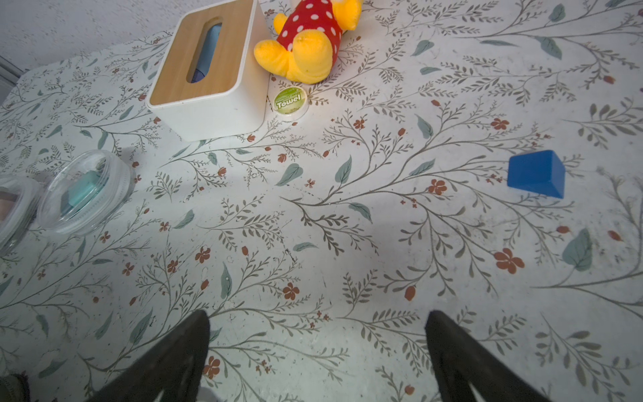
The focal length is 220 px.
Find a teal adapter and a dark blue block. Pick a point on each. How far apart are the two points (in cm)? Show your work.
Teal adapter: pixel (81, 191), depth ≈ 26.5 cm
Dark blue block: pixel (536, 174), depth ≈ 18.8 cm
Gap across the image ≈ 46.4 cm
Depth gap = 26.5 - 18.8 = 7.7 cm
Distance = √(gap across the image² + depth gap²) = √(46.4² + 7.7²) = 47.0 cm
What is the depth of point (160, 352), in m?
0.070
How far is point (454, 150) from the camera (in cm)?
22.6
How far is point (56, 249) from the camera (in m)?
0.288
